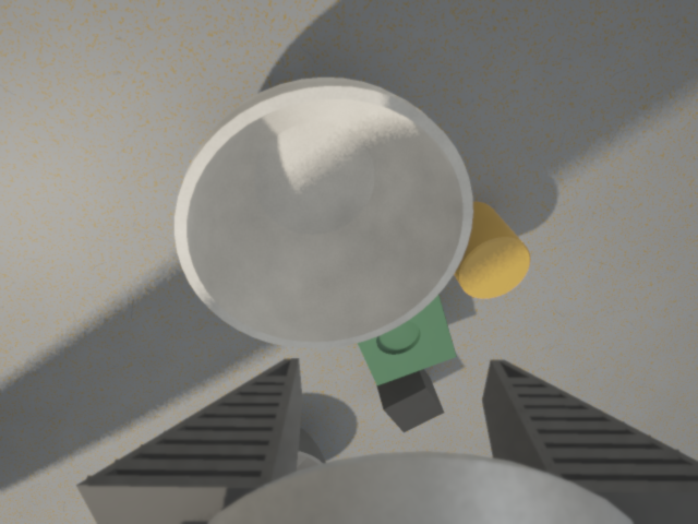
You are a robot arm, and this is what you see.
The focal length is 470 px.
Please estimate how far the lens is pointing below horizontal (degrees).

55

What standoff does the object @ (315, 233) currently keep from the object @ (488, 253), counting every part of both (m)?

0.019

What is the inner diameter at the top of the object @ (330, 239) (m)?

0.108

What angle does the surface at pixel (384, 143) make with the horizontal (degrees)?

47

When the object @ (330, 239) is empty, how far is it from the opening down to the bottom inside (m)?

0.054

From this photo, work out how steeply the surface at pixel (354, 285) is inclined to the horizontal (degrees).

67

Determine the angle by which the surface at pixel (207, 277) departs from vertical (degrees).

3

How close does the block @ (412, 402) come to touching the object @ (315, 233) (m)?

0.090

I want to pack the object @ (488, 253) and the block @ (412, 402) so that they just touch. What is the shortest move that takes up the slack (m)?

0.078

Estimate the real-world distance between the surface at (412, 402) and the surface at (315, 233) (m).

0.130

